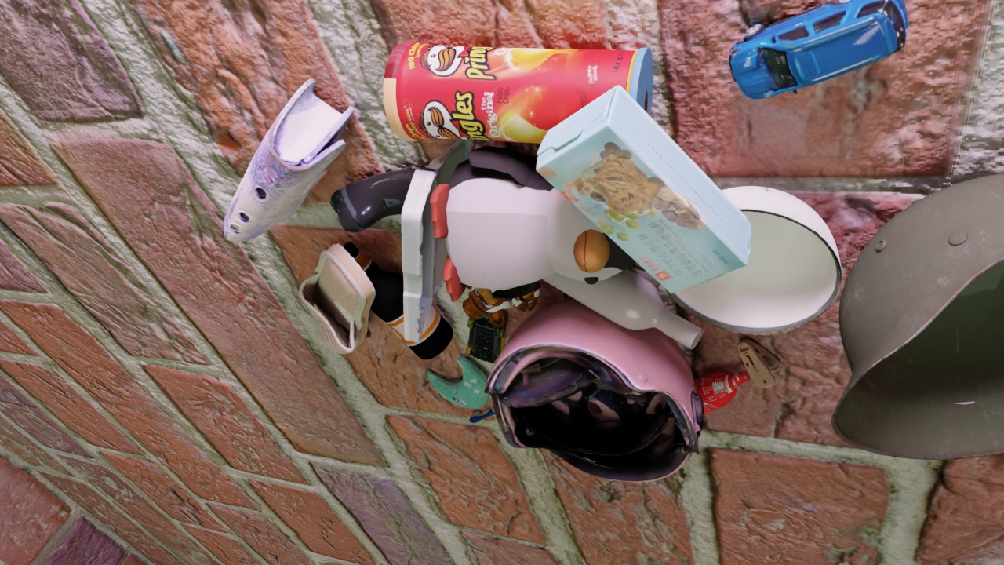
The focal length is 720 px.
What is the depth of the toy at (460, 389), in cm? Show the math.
Opposite edges: (427, 378), (487, 378)
Actual span parallel to the image plane ≈ 8.6 cm
Apparent span = 487 - 427 = 60 px
Depth = focal length · actual span / apparent span = 720 · 8.6 / 60 = 103.2 cm
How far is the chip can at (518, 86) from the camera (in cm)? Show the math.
Opposite edges: (382, 89), (652, 97)
Actual span parallel to the image plane ≈ 22.8 cm
Apparent span = √((652 - 382)² + (97 - 89)²) = 270 px
Depth = focal length · actual span / apparent span = 720 · 22.8 / 270 = 60.8 cm
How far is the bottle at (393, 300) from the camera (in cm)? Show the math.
Opposite edges: (343, 246), (446, 348)
Actual span parallel to the image plane ≈ 18.2 cm
Apparent span = √((446 - 343)² + (348 - 246)²) = 145 px
Depth = focal length · actual span / apparent span = 720 · 18.2 / 145 = 90.4 cm
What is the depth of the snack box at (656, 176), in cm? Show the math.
Opposite edges: (567, 116), (724, 275)
Actual span parallel to the image plane ≈ 17.4 cm
Apparent span = √((724 - 567)² + (275 - 116)²) = 223 px
Depth = focal length · actual span / apparent span = 720 · 17.4 / 223 = 56.2 cm
